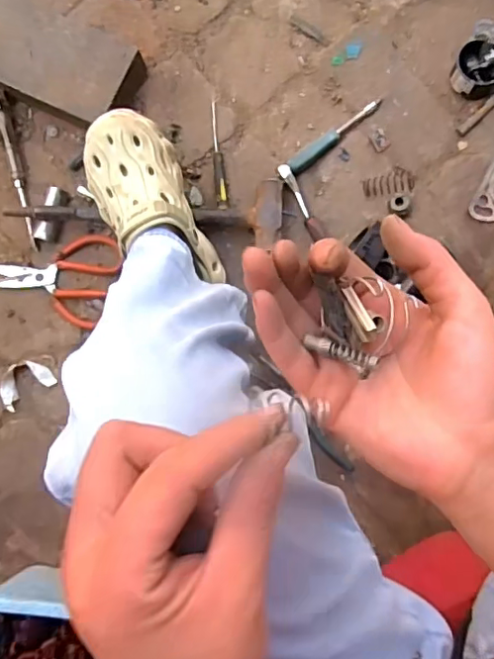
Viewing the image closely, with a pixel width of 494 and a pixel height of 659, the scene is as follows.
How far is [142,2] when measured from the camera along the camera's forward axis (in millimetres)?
789

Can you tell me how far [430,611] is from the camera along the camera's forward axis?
18.53 inches

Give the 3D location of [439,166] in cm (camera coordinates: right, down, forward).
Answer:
(27.2, -23.1, 75.9)

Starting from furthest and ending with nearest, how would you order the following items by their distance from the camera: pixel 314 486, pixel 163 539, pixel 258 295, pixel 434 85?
pixel 434 85
pixel 314 486
pixel 258 295
pixel 163 539

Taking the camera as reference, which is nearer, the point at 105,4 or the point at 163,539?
the point at 163,539

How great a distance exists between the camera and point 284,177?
0.753m

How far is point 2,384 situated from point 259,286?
2.083 feet

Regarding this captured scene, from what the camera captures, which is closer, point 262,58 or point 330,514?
point 330,514

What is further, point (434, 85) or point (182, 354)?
point (434, 85)

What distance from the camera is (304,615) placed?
322mm

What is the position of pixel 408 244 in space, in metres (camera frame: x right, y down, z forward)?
(0.073, -0.039, 0.246)

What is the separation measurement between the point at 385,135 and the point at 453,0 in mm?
222

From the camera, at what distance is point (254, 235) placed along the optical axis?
29.58 inches

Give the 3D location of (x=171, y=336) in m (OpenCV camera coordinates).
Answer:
(-0.048, 0.004, 0.376)

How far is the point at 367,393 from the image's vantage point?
10.44 inches

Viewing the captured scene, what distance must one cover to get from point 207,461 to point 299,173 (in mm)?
622

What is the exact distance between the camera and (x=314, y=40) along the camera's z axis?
0.771 metres

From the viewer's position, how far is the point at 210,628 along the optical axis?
0.656 feet

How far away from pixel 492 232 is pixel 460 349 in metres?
0.577

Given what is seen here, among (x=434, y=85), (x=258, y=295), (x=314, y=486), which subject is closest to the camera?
(x=258, y=295)

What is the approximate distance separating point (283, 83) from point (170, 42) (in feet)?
0.553

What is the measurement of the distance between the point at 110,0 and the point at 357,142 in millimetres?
407

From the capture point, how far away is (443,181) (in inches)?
29.76
